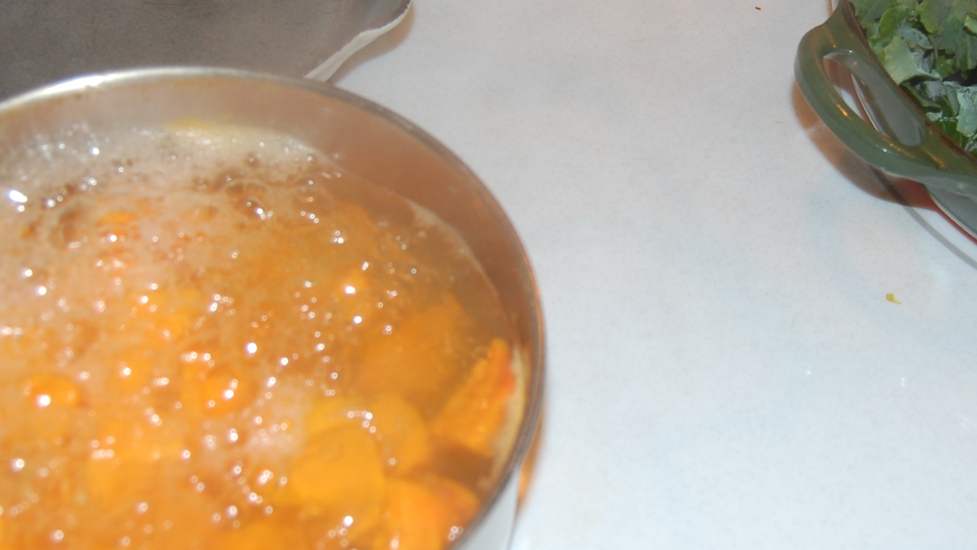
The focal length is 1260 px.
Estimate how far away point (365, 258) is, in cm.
40.7
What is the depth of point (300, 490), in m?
0.357
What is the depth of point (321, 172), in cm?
42.4
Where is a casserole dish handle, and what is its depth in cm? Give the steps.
Pixel: (883, 113)
Edge pixels: (802, 41), (974, 195)
Size in the image = √((974 - 802)² + (195 - 41)²) = 231 px
True size ≈ 8.6 cm
Depth = focal length · true size / size in the image = 1260 · 8.6 / 231 = 46.9 cm
